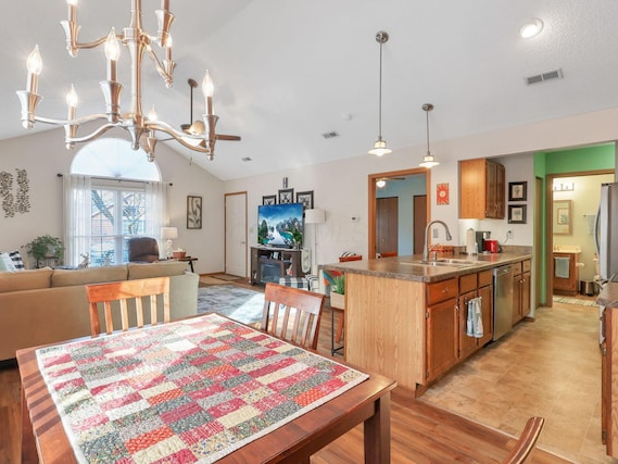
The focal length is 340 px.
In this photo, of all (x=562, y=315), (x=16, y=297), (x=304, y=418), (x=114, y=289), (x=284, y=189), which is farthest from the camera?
(x=284, y=189)

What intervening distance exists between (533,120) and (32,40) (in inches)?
193

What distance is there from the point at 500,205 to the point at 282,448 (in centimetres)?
481

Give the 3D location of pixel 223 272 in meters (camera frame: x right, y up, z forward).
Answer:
(-2.22, -1.04, 8.74)

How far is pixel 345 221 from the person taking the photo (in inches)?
236

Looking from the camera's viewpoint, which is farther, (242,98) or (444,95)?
(242,98)

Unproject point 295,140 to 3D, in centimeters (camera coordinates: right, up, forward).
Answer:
(-23, 156, 583)

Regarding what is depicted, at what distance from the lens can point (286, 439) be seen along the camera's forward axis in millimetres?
831

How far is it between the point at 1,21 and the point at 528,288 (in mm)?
5795

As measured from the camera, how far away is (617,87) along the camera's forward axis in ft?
10.8

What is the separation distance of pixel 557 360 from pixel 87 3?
4.85 meters

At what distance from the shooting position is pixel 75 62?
10.6 feet

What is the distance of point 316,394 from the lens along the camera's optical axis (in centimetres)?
104

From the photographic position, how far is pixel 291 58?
3.91 meters

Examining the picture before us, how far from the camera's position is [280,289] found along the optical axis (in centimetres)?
182

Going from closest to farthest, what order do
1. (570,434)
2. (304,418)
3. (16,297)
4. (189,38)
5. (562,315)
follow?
1. (304,418)
2. (570,434)
3. (16,297)
4. (189,38)
5. (562,315)

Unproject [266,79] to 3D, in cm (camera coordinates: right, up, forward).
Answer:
(-55, 197, 441)

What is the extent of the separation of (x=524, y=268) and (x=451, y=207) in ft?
3.77

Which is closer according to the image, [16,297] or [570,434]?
[570,434]

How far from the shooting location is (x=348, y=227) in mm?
5953

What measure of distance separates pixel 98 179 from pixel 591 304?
8.94 metres

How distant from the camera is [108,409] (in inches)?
36.5

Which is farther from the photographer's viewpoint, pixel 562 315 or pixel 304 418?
pixel 562 315
